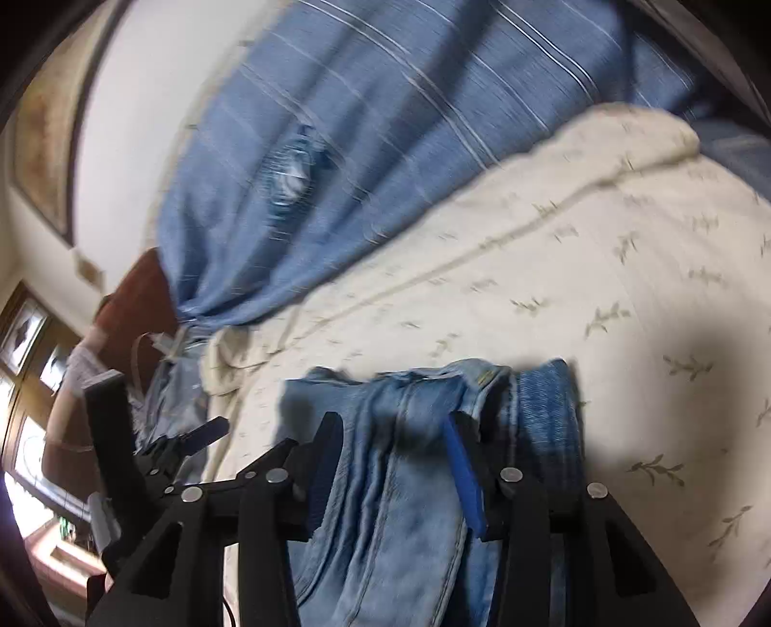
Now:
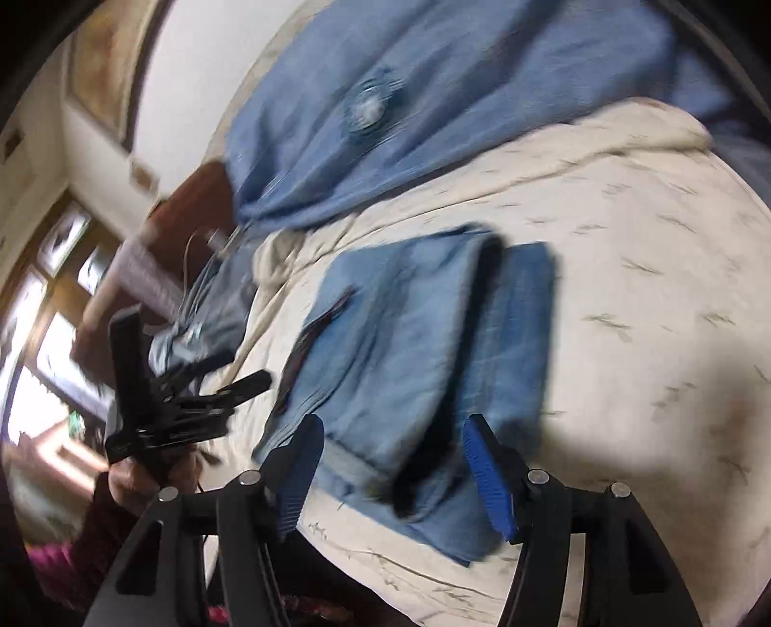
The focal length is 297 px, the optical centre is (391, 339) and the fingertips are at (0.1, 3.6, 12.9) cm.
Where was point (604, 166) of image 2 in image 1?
[593, 207]
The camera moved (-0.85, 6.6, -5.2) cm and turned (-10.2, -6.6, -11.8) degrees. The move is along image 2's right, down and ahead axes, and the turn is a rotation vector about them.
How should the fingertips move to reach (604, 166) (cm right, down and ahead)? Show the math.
In image 1: (593, 207)
Lens distortion: too large to triangulate
Estimated depth ≈ 17.1 cm
Right of the camera ≈ 18.2 cm
Down from the camera ≈ -14.8 cm
Offset = (right, down, depth) − fingertips = (18.2, -14.8, 17.1) − (0.1, 3.6, 12.9) = (18.1, -18.4, 4.2) cm
Would closing now pinch that exact spot? no
